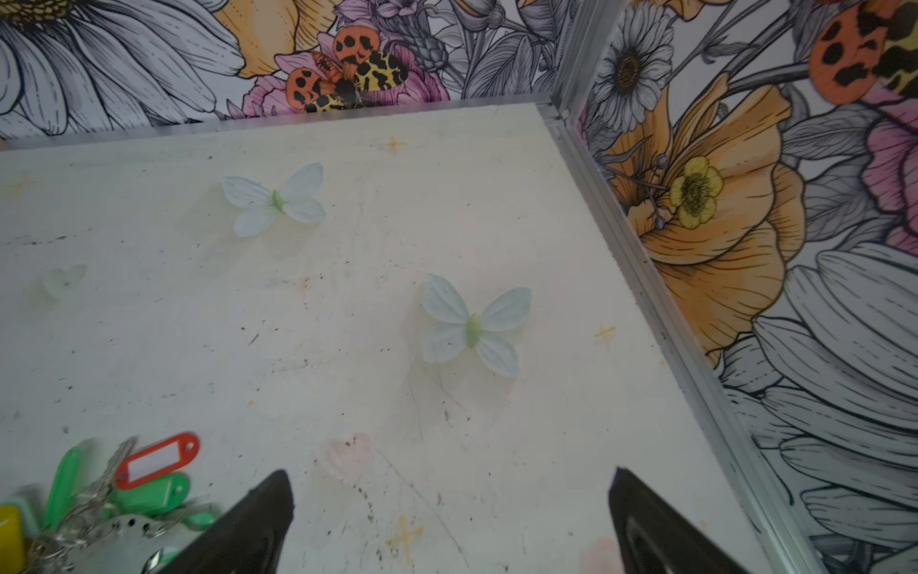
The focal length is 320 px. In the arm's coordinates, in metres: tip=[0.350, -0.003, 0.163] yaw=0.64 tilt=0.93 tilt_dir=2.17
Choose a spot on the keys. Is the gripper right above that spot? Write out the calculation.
Keys: pixel (148, 489)
Spot straight below the gripper: (434, 481)
Error right in the image ≈ -0.198 m
Error up in the image ≈ -0.003 m
Image right, in the arm's axes = (cos(yaw), sin(yaw)) = (cos(0.64), sin(0.64)) = (0.802, 0.597)
Image up, in the arm's axes = (-sin(yaw), cos(yaw)) = (-0.597, 0.802)
Move = error right × image right + error up × image up = -0.198 × (0.802, 0.597) + (-0.003) × (-0.597, 0.802) = (-0.157, -0.121) m
New position = tip + move = (0.350, -0.003) + (-0.157, -0.121) = (0.193, -0.124) m
Distance to move = √((-0.157)² + (-0.121)²) = 0.198 m
Lined up (within 0.02 m)? 0.198 ≥ 0.02, so no
